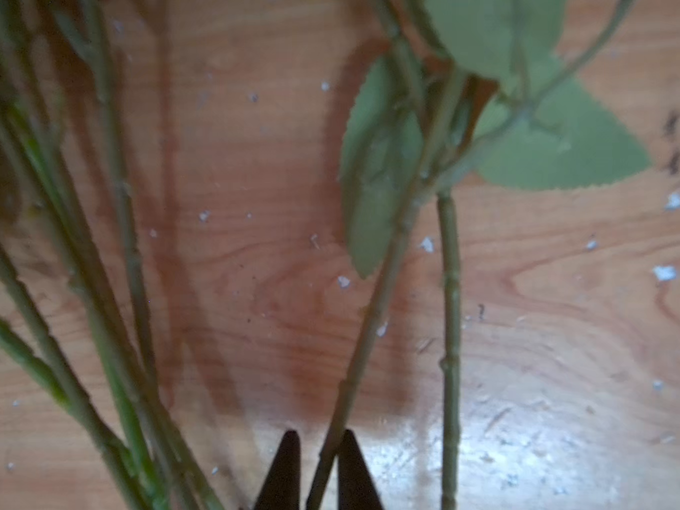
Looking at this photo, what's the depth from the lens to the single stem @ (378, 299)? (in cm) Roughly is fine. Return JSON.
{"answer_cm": 10}
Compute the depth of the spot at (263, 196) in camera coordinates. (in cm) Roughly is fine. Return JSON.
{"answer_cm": 10}
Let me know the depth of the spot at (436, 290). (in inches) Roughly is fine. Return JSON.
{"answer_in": 4}
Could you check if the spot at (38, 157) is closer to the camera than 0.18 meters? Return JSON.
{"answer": true}
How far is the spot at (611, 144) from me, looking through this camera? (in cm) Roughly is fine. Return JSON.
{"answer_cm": 10}
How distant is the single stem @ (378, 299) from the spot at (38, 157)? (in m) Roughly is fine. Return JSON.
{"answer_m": 0.10}
